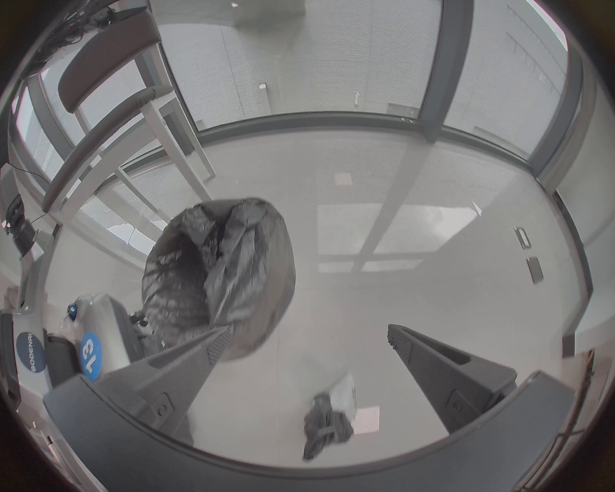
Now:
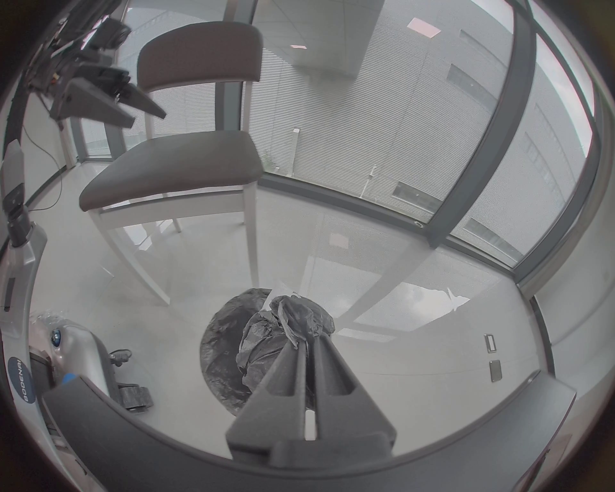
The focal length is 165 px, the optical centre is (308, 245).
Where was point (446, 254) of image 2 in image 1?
[448, 148]
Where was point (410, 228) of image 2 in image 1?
[401, 126]
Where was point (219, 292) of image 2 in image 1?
hidden
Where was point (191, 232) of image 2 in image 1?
[165, 206]
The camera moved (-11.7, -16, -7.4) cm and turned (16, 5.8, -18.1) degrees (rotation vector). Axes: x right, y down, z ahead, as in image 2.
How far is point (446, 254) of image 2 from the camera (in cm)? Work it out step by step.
Same point in image 1: (448, 148)
Lens distortion: too large to triangulate
Depth ≈ 98.7 cm
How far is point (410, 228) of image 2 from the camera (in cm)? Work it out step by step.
Same point in image 1: (401, 126)
Lens distortion: too large to triangulate
Depth ≈ 102.8 cm
